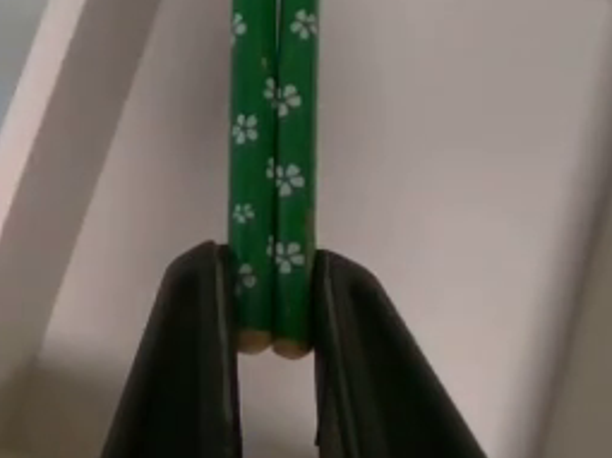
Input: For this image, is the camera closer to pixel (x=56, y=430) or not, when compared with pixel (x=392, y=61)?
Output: Yep
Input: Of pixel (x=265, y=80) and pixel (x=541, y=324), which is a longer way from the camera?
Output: Pixel (x=541, y=324)
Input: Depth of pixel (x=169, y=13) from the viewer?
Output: About 538 mm
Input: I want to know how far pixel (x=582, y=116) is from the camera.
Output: About 545 mm
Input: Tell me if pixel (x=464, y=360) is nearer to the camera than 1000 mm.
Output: Yep
